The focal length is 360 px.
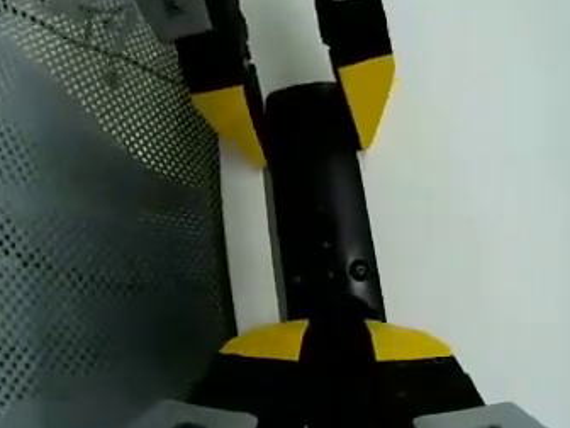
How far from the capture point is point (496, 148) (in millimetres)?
142

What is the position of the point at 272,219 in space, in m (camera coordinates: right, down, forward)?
(-0.006, 0.003, 0.160)

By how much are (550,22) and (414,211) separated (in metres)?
0.147

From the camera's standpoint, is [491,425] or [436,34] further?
[436,34]

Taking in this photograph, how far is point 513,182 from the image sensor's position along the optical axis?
137 millimetres

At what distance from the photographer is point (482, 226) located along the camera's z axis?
13.7 cm

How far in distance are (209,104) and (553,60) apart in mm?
181

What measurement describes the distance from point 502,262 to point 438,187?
0.045m

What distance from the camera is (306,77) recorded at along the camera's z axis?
171mm

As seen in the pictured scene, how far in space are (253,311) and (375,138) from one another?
0.095 m

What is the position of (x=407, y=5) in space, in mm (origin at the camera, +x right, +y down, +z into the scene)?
(67, -116, 167)

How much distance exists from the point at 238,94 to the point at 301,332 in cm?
8.7

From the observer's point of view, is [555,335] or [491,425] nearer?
[491,425]

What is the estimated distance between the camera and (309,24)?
0.177 meters

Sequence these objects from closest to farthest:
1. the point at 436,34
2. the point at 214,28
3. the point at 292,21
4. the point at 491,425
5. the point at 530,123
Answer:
the point at 491,425 < the point at 214,28 < the point at 530,123 < the point at 436,34 < the point at 292,21

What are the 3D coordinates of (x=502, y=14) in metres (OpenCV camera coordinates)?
(0.123, -0.112, 0.153)

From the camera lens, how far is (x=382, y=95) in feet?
0.422

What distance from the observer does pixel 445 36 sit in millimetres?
158

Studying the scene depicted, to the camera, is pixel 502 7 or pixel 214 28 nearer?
pixel 214 28

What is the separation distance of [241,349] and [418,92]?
137mm

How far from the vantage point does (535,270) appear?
127mm

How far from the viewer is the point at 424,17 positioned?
16.3cm

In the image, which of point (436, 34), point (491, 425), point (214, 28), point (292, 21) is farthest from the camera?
point (292, 21)
